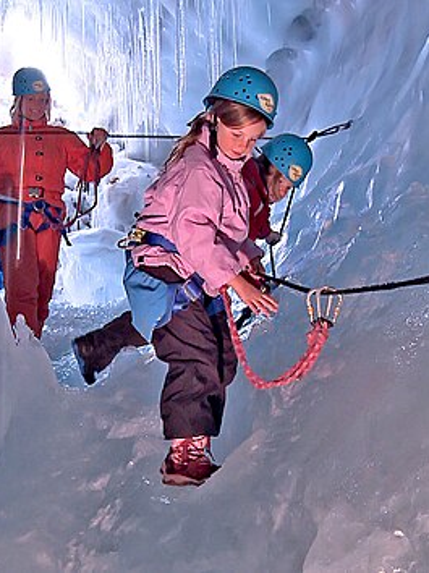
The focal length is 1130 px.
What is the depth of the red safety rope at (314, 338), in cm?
255.5
